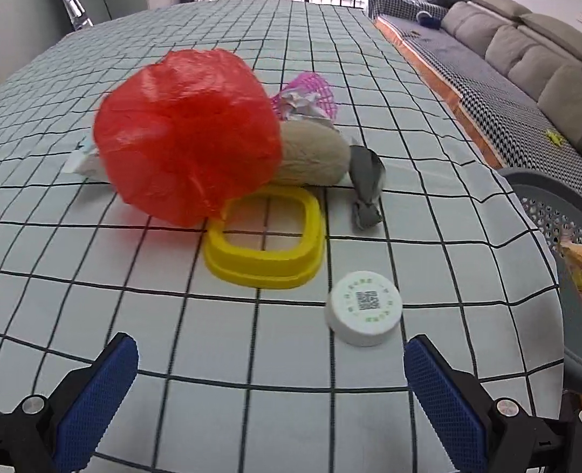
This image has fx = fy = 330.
### Give me the depth of the grey crumpled scrap near column 367, row 187.
8.1 inches, roughly.

### Tell me the distance from the viewpoint to pixel column 415, row 13.
Looks like 83.6 inches.

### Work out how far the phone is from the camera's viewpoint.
I don't see the phone anywhere in the frame.

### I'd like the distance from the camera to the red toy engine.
No red toy engine in view, so I can't say.

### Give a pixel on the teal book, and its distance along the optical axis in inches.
There isn't a teal book in this view.

### The table near column 2, row 287 is how far from the camera?
About 6.4 inches.

### is there a crumpled red plastic bag here
yes

### At which pixel can you see a white round cap, and how far away, in inches?
column 365, row 309, 6.2 inches

